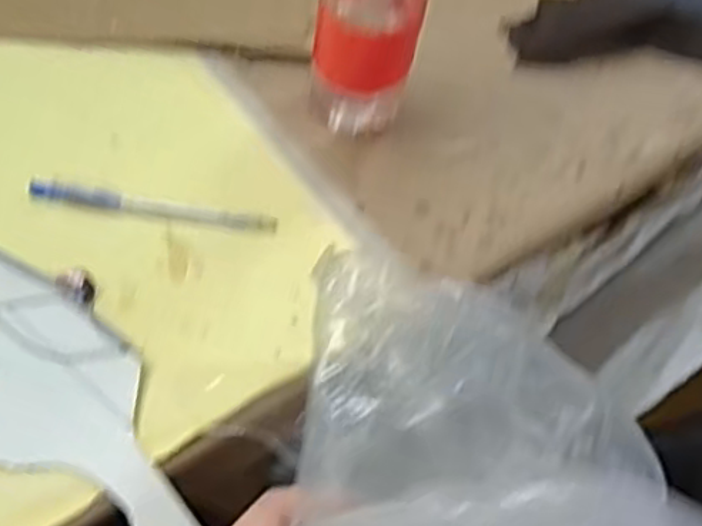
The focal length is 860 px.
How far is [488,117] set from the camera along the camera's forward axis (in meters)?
0.53

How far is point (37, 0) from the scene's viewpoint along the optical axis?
527 mm

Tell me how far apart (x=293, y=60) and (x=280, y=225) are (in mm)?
124

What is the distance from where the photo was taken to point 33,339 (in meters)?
0.42

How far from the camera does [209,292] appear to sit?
0.45 metres

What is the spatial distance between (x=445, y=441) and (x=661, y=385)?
391 mm

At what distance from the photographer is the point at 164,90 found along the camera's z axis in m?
0.51

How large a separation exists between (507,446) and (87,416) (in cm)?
19.9

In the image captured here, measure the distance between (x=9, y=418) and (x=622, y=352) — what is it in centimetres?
45.1

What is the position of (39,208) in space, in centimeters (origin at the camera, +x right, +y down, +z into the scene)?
(-17.7, -3.1, 46.1)

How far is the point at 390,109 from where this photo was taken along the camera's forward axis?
514 millimetres

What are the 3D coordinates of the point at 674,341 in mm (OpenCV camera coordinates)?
(221, 55, 659)

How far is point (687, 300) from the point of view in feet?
2.15

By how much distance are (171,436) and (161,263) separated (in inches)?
3.90

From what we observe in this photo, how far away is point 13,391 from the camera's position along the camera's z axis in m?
0.41

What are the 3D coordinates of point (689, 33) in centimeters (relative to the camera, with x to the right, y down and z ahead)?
(19.7, -13.8, 55.9)

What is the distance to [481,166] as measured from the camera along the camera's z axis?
1.664 ft

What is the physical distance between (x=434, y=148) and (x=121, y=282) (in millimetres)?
196
